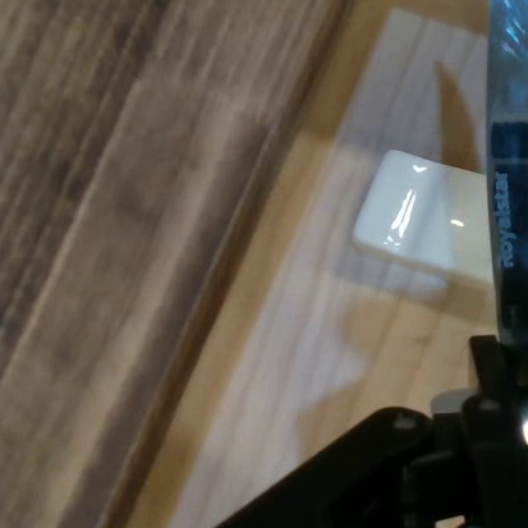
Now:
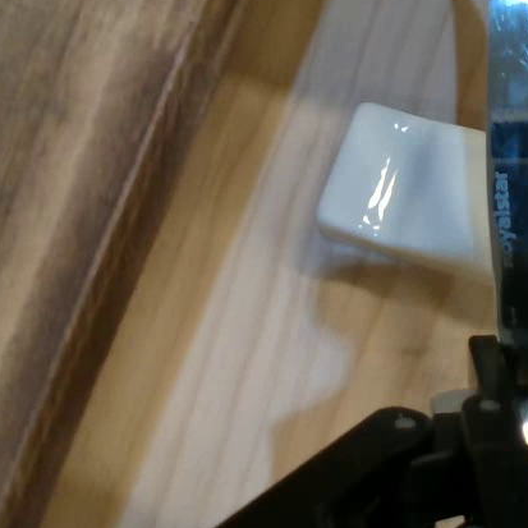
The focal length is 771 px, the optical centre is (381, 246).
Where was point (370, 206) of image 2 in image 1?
[393, 228]
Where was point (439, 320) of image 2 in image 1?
[444, 317]
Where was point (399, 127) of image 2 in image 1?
[417, 168]
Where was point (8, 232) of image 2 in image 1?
[156, 240]
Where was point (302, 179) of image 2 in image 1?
[341, 207]
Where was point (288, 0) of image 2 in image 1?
[333, 69]
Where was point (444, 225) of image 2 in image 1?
[448, 244]
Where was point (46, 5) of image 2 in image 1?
[184, 91]
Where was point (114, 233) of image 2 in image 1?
[227, 242]
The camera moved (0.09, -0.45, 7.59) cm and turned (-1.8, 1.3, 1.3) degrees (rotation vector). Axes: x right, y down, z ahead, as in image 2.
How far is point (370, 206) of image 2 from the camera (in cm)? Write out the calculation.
Same point in image 1: (393, 228)
Lens distortion: small
With the camera's turn undone = (393, 228) rotated by (1.8, -1.3, -1.3) degrees = (375, 204)
Shift in x = 375 − 370 = 5 px, too small to triangulate
Depth ≈ 23.2 cm
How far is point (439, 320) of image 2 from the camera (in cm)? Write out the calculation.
Same point in image 1: (444, 317)
Lens distortion: small
With the camera's turn undone = (444, 317) rotated by (1.8, -1.3, -1.3) degrees = (428, 291)
Shift in y = 291 − 320 = -29 px
Pixels from centre = 291 − 246 = 45 px
Depth = (focal length × move down − pixels from centre × move ahead) ÷ shift = (771 × (-0.45) − 45 × 7.59) ÷ (-29) = (-346.95 − 341.55) ÷ (-29) = -688.5 ÷ (-29) = 23.7 cm
